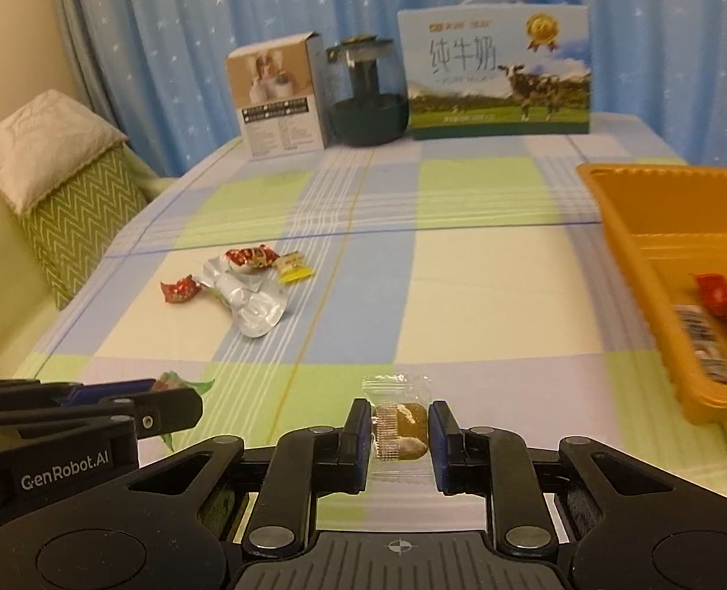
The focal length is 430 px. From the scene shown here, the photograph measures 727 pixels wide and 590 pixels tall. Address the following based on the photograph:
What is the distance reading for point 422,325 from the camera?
1.055 feet

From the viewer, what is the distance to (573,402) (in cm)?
24.1

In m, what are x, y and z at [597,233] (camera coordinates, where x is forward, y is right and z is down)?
(0.371, 0.220, -0.060)

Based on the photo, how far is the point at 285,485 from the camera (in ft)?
0.238

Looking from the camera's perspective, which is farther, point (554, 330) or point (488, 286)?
point (488, 286)

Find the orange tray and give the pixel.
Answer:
(635, 228)

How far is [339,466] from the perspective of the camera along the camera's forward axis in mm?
89

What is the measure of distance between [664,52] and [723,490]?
75.6 centimetres

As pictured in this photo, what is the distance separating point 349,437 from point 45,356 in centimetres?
44.0

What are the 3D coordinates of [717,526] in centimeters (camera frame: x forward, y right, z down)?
(4.5, 5.5, 3.6)

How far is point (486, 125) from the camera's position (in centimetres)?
59.2

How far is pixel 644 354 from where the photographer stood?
0.254m

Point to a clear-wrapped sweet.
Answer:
(401, 428)

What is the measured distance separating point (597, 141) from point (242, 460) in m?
0.639

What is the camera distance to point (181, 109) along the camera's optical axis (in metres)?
1.199

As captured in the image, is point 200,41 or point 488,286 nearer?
point 488,286

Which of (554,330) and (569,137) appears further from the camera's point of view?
(569,137)

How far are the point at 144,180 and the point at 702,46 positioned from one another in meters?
1.539

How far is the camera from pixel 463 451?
0.094m
